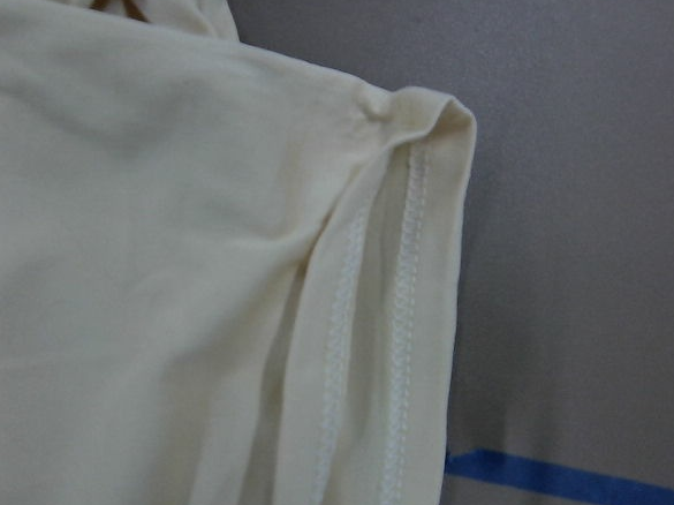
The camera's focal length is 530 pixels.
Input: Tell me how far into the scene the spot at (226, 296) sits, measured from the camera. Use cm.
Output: around 16.5 cm
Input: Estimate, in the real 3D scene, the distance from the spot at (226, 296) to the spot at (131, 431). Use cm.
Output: around 4.5 cm
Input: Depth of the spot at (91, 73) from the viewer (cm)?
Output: around 15.7 cm
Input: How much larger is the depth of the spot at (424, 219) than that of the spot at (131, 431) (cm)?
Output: around 2.4 cm
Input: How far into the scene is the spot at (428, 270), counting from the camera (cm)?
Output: around 17.2 cm
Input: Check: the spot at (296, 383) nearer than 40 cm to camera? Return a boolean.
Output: true
